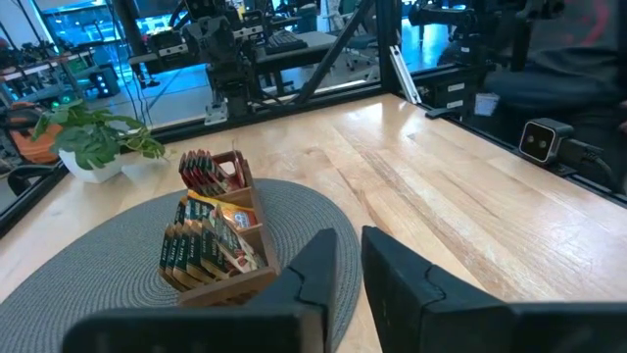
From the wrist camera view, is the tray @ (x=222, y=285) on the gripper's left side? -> Yes.
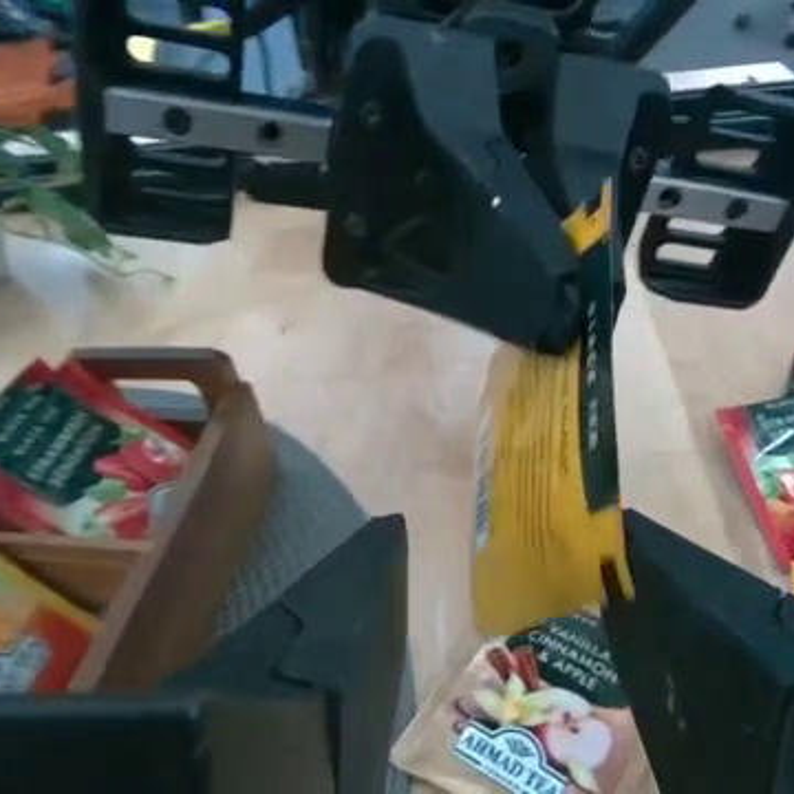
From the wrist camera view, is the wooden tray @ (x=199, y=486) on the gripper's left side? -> Yes.
